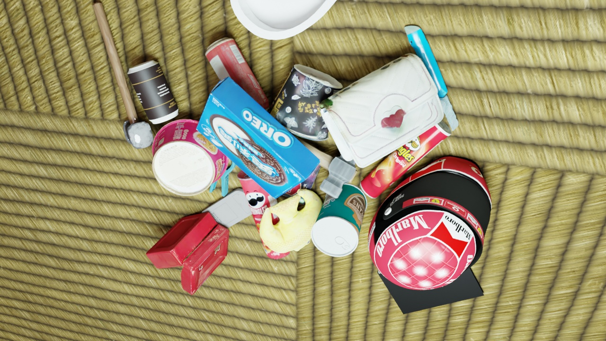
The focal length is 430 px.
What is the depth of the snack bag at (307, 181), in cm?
100.5
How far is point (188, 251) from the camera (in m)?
1.024
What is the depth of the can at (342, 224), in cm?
95.6
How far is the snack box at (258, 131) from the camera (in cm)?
88.0
